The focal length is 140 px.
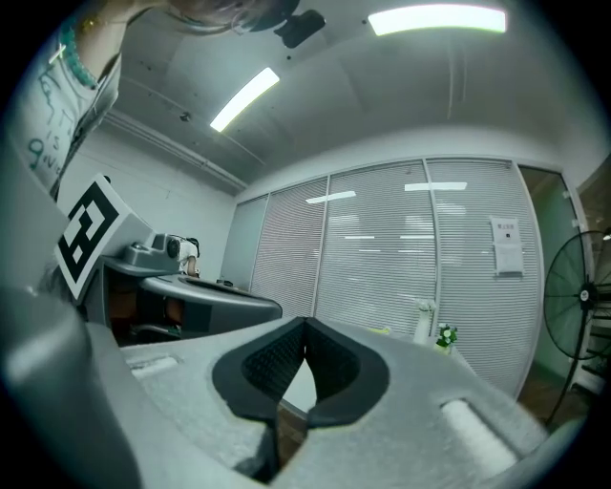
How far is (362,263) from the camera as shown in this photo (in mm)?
1323

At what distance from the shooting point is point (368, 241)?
4.409 ft

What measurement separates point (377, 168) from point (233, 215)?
2968 millimetres

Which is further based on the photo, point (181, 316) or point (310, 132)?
point (310, 132)

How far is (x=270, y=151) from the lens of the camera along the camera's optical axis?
2.894 meters

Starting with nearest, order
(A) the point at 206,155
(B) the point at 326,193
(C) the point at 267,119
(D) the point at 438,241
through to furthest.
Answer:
1. (D) the point at 438,241
2. (B) the point at 326,193
3. (C) the point at 267,119
4. (A) the point at 206,155

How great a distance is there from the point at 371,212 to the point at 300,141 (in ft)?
6.641

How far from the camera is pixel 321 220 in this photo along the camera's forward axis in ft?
5.608

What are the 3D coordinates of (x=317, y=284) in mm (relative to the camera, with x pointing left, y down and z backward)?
(-118, 426, -1514)

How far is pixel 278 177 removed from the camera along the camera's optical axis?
2423 millimetres

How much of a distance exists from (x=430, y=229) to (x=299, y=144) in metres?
2.485

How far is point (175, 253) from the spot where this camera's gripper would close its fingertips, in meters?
0.127

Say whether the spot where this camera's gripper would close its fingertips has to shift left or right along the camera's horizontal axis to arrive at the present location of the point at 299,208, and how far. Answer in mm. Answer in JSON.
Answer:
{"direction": "left", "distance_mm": 92}

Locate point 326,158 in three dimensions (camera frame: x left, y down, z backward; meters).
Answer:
(-0.286, -1.268, -1.906)

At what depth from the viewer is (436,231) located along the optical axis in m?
0.989

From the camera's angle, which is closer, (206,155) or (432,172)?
(432,172)

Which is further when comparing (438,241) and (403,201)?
(403,201)

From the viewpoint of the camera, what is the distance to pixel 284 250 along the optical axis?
1916 mm

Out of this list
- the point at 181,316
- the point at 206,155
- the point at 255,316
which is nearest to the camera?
the point at 181,316

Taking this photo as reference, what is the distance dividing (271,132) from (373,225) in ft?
8.675

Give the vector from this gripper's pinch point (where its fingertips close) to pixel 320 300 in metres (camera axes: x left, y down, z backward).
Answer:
(-0.154, 0.538, -1.356)

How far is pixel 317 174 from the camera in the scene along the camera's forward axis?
1911 millimetres

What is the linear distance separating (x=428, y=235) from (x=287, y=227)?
5.367 feet

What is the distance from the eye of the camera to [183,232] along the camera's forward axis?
7.433 ft

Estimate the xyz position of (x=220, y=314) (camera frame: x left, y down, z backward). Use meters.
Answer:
(0.053, 0.043, -0.075)

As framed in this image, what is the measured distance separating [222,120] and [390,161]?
2238 mm

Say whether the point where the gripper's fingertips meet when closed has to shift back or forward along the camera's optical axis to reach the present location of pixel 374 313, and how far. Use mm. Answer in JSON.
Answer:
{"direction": "forward", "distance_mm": 1032}
